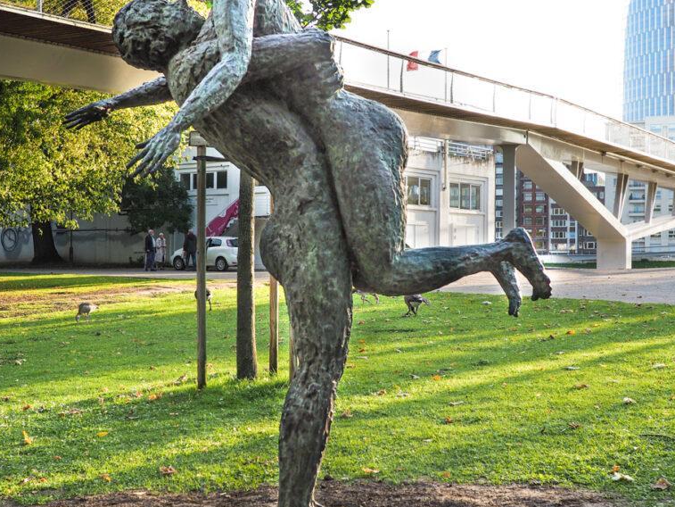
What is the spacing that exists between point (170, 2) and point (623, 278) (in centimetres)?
2069

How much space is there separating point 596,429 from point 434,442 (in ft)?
4.42

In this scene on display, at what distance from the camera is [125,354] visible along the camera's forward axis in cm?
1107

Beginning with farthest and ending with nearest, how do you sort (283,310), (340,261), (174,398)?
(283,310), (174,398), (340,261)

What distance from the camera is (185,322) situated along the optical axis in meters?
14.6

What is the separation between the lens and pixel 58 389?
337 inches

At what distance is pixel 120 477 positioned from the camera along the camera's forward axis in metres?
5.31

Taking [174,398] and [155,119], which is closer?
[174,398]

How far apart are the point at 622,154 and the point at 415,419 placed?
933 inches

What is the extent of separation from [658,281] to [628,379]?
43.9 ft

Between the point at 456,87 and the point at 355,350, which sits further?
the point at 456,87

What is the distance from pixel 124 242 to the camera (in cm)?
4474

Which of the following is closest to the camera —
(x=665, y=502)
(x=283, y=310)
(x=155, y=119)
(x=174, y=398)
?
(x=665, y=502)

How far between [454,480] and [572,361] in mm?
4601

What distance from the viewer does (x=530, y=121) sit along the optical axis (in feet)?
71.5

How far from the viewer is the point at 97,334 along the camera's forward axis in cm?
1321

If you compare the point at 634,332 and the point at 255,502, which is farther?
the point at 634,332

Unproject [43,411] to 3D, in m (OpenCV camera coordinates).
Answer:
(-2.84, 1.52, 7.53)

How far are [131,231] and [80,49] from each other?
3252cm

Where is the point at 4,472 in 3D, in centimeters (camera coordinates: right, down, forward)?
(-237, 156, 556)

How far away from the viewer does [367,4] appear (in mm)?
8473

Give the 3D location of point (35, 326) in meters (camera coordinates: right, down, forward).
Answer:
(-5.58, 1.34, 14.36)

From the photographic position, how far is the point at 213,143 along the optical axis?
138 inches
